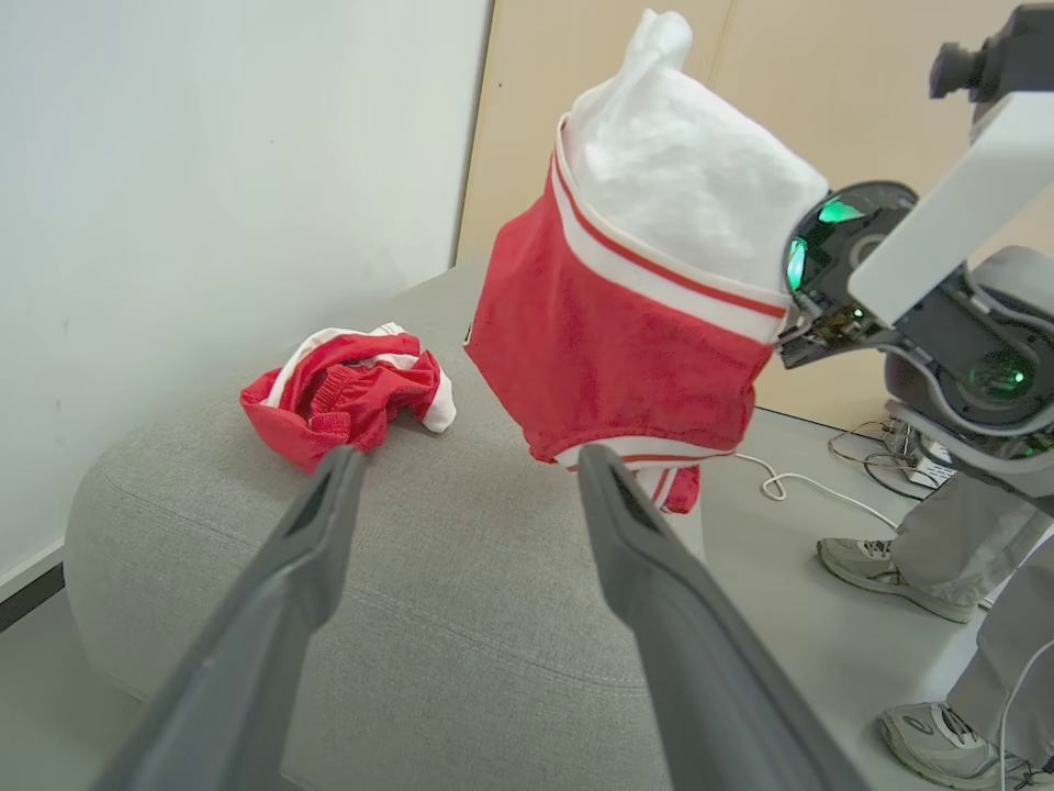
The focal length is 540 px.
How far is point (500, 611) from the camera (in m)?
0.379
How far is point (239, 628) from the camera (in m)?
0.067
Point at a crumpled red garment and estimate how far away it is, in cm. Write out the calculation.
Pixel: (347, 397)
Endpoints: (251, 421), (439, 363)
Apparent span = √((439 − 251)² + (421 − 363)²) = 197 px
True span ≈ 17.3 cm
Distance from the camera = focal length × true span / apparent span = 540 × 17.3 / 197 = 47.4 cm
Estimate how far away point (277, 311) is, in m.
0.982
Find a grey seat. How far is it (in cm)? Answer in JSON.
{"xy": [434, 615], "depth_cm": 37.9}
